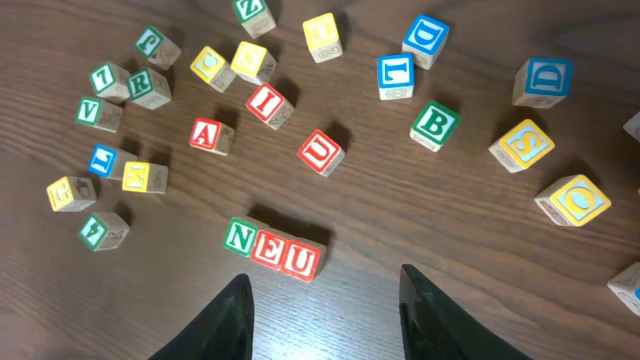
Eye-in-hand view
Can you see whether point (512, 248) or point (47, 296) is farther from the camera?
Answer: Point (47, 296)
what is distance of point (600, 126) to the camera
(Unit: inches) A rough figure will do.
Answer: 11 in
Estimate the camera's range to point (472, 206). (Unit: inches) A rough figure will do.
Answer: 11 in
How much distance lies between point (512, 248) and point (472, 206), point to point? (Unit: inches) A rough figure will do.
Answer: 2 in
Need depth of point (33, 239) from the camera. (Unit: inches) A rough figure will do.
Answer: 15 in
What distance is point (529, 330) from the camera at? (Unit: inches) A rough figure will do.
Answer: 10 in
How far from the camera would you say point (296, 281) is? (Unit: inches) A rough figure will do.
Answer: 12 in
